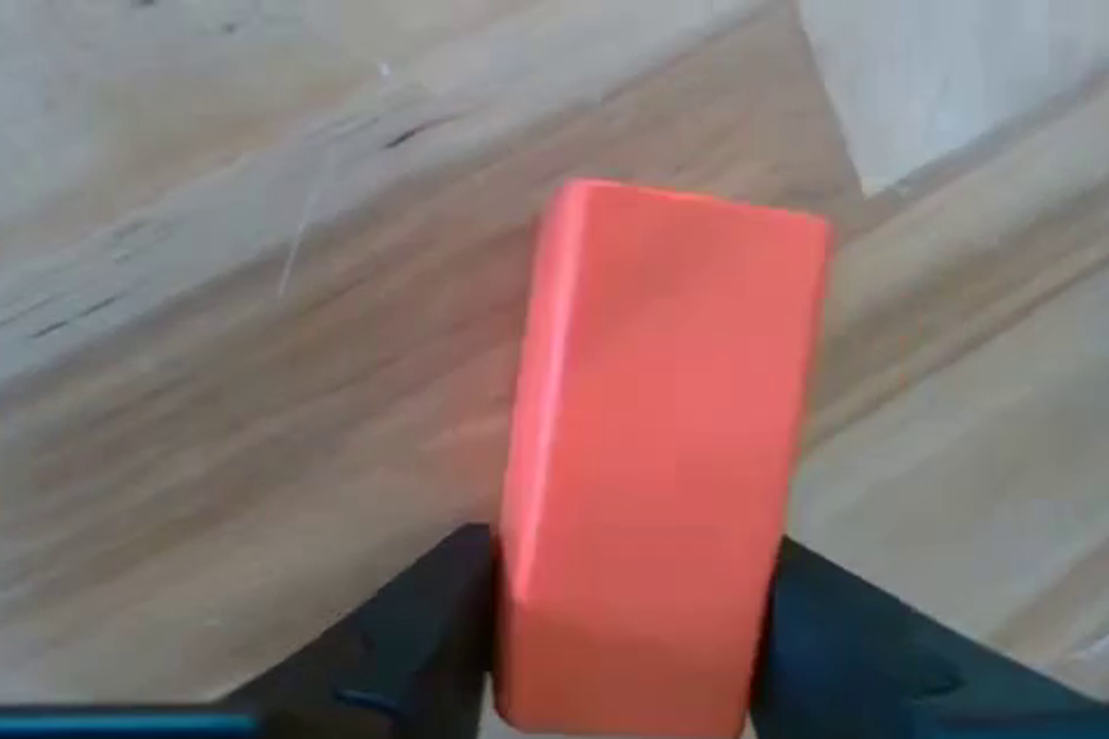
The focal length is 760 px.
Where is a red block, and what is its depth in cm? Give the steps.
Position in the image: (655, 444)
Opposite edges: (611, 734), (691, 194)
Span in pixels = sqrt((691 - 611)^2 + (734 - 194)^2) = 546 px
Physical span: about 6.1 cm
Distance = focal length * physical span / span in pixels = 760 * 6.1 / 546 = 8.5 cm
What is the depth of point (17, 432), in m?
0.10
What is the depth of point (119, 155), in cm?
9.3
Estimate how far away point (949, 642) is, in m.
0.07
